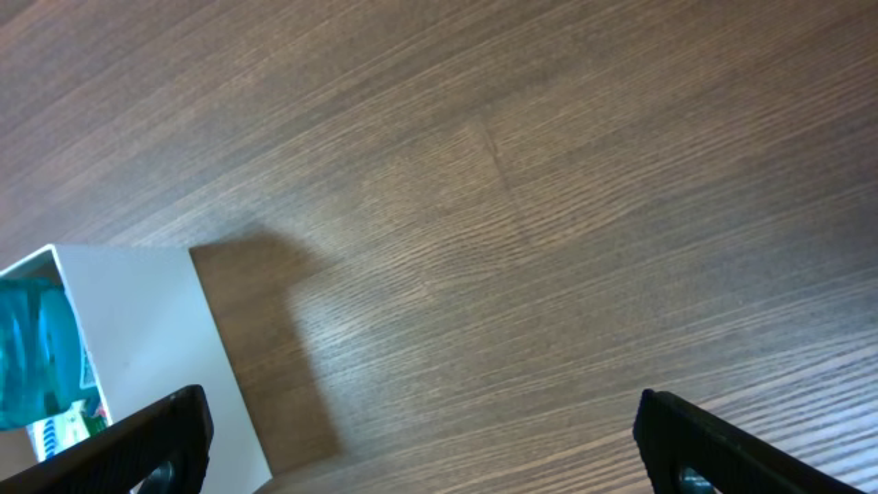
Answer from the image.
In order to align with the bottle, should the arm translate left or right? Left
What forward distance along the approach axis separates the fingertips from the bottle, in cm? Approximately 10.7 cm
